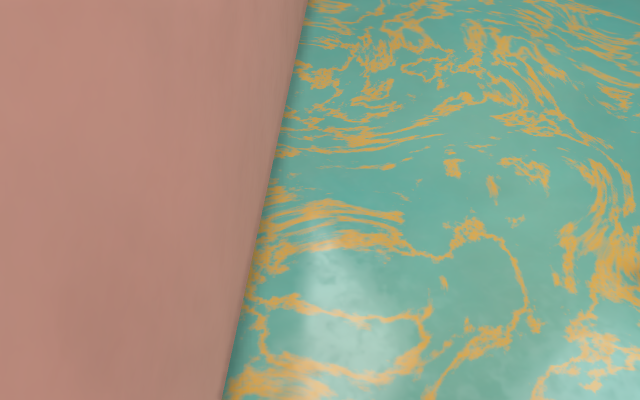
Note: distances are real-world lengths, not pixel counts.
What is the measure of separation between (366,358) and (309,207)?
34.8 centimetres

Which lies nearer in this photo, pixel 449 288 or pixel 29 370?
pixel 29 370

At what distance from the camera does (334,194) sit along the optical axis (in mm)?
1115

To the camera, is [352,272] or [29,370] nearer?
[29,370]

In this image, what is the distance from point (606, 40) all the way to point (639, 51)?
96 millimetres

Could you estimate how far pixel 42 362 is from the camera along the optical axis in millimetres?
298

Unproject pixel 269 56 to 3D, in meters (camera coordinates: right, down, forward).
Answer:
(-0.098, -0.279, 1.021)

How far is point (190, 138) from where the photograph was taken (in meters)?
0.55

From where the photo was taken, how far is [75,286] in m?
0.33

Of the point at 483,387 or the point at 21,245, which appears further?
the point at 483,387

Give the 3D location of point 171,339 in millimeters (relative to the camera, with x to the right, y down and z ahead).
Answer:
(-151, 142, 534)

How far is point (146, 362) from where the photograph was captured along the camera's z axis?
46.6cm

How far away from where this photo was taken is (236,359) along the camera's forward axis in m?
0.85

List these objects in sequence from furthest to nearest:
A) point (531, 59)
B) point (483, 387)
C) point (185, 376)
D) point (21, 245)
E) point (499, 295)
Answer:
point (531, 59) > point (499, 295) > point (483, 387) > point (185, 376) > point (21, 245)

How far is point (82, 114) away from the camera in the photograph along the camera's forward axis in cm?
32.3

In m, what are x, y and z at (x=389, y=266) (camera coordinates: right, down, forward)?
(0.131, 0.125, 0.988)

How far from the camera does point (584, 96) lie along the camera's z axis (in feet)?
4.53

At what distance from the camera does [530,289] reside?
0.96m

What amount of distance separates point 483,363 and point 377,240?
29.8 centimetres

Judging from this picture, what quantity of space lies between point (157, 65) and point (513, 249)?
2.631 feet

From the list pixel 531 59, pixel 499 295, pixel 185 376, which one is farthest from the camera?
pixel 531 59

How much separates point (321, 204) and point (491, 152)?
0.43 meters

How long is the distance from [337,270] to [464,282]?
9.21 inches
